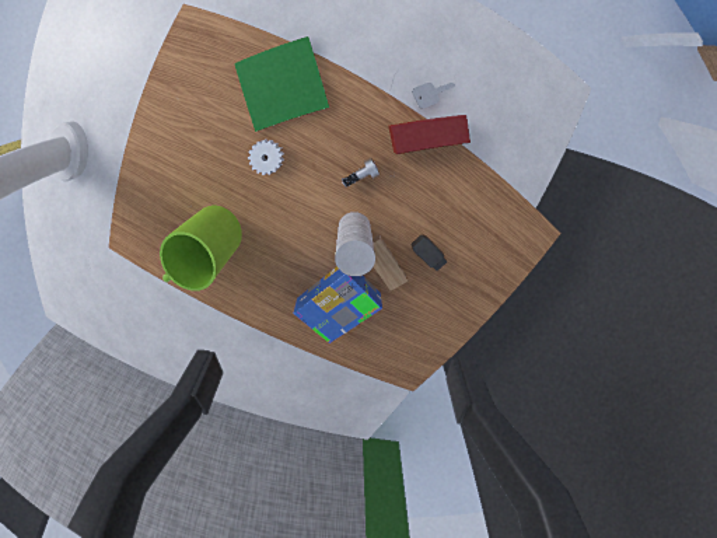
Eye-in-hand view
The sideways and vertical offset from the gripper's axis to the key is three inches right and four inches up.
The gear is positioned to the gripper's left.
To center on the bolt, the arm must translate right.
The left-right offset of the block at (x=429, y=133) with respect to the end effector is three inches right.
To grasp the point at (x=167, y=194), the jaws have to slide left.
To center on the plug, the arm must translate right.
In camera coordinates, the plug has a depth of fourteen inches.
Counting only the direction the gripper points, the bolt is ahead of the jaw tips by nine inches.
